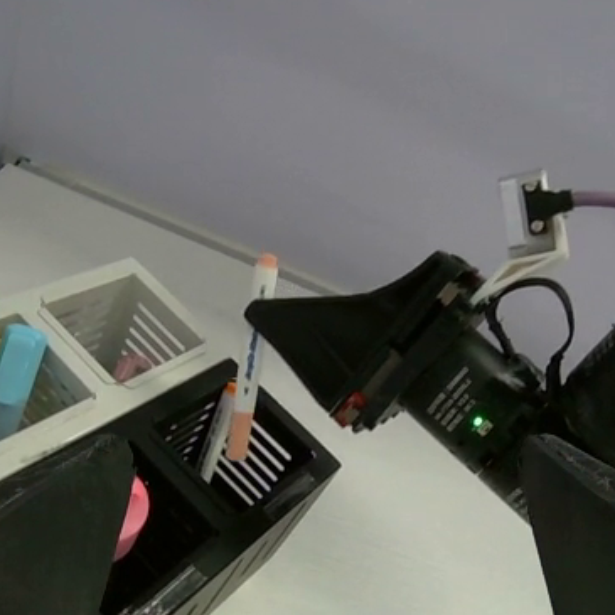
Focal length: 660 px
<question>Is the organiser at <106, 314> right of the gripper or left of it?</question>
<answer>left</answer>
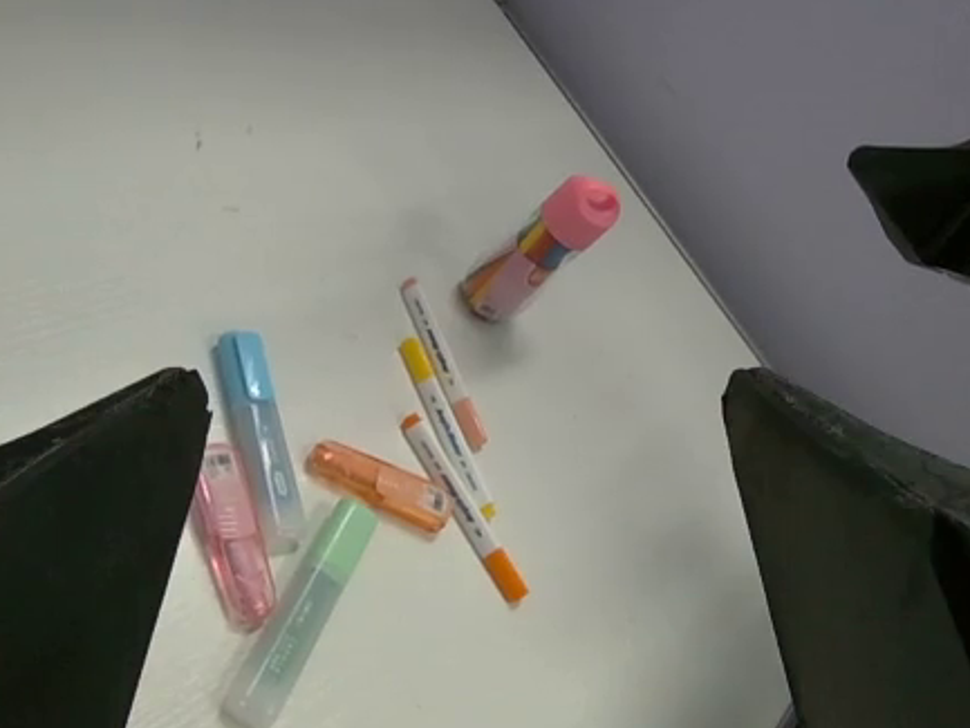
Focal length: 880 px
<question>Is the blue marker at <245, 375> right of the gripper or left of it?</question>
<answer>left</answer>
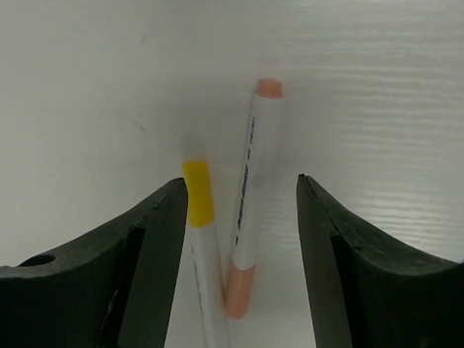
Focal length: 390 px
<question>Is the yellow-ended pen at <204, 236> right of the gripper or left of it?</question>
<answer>left</answer>
